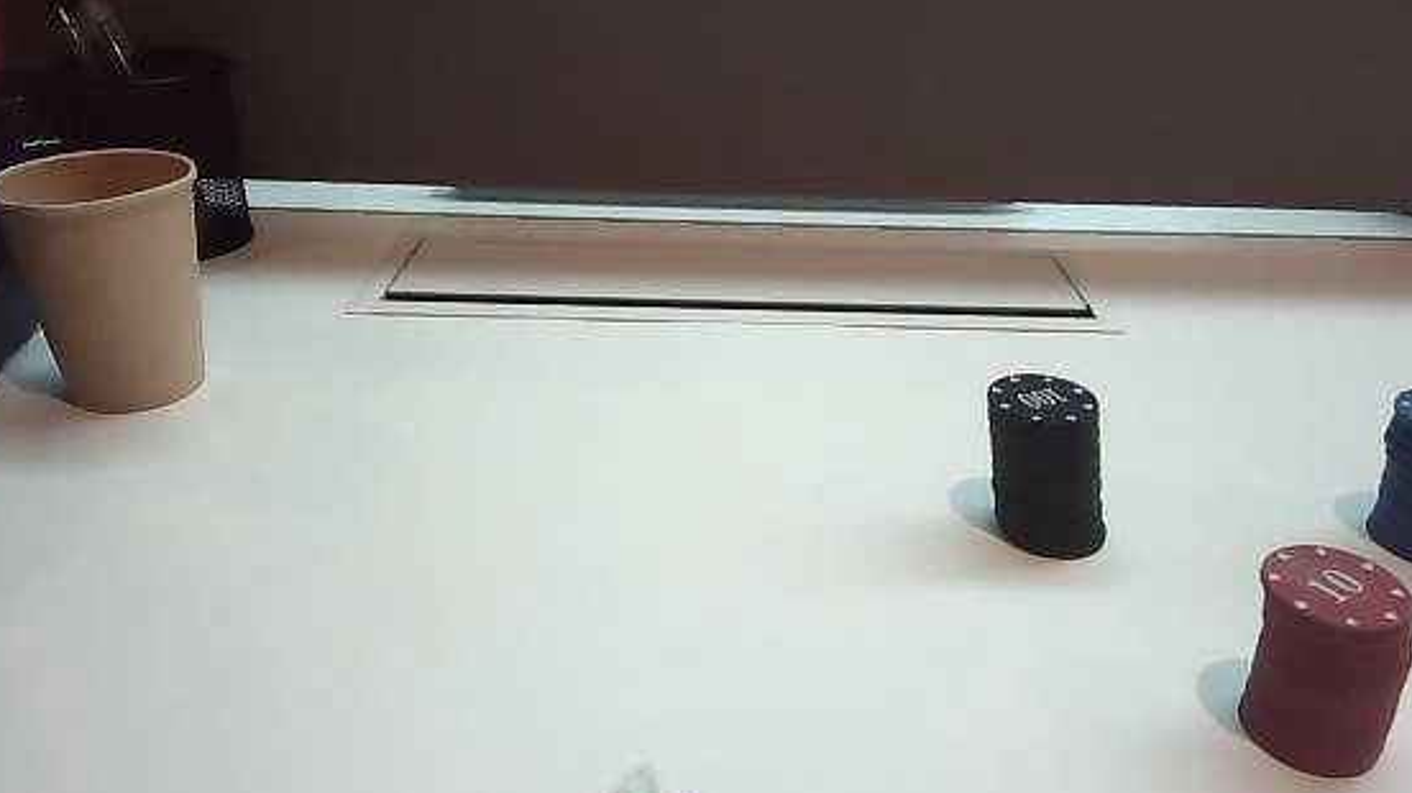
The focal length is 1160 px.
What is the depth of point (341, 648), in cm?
36.3
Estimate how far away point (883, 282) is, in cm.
65.7
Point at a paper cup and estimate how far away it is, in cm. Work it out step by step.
Location: (106, 274)
Edges: (90, 150), (105, 413)
Size in the image = sqrt((105 - 90)^2 + (413 - 150)^2) = 263 px
Actual size: about 11.2 cm
Depth = focal length * actual size / size in the image = 1160 * 11.2 / 263 = 49.4 cm
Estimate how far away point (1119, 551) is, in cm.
42.5
